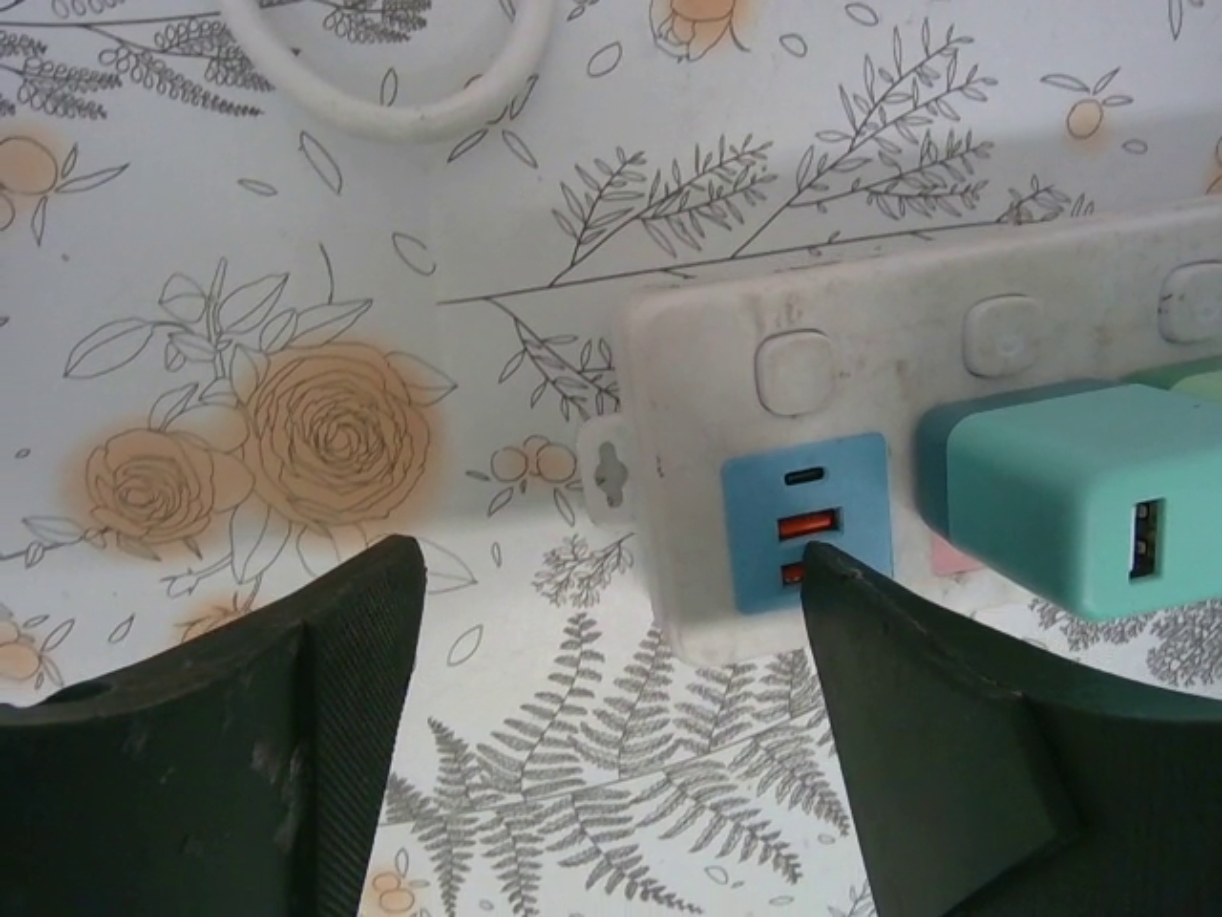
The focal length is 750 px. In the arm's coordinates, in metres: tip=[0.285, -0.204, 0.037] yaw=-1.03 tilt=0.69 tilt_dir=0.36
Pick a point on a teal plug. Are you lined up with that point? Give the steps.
Teal plug: at (1060, 495)
Spot straight below the gripper: (594, 519)
Offset right in the image: about 0.060 m
Offset up in the image: about 0.021 m
Image right, in the arm's axes = (cos(yaw), sin(yaw)) = (cos(-1.03), sin(-1.03)) = (0.515, -0.857)
Image up, in the arm's axes = (-sin(yaw), cos(yaw)) = (0.857, 0.515)
Move = offset right * image right + offset up * image up = 0.060 * (0.515, -0.857) + 0.021 * (0.857, 0.515) = (0.049, -0.041) m
Goal = tip + move = (0.285, -0.204) + (0.049, -0.041) = (0.334, -0.245) m
Length of the move = sqrt(0.049^2 + (-0.041)^2) = 0.064 m
Lined up (within 0.02 m)? 0.064 >= 0.02, so no
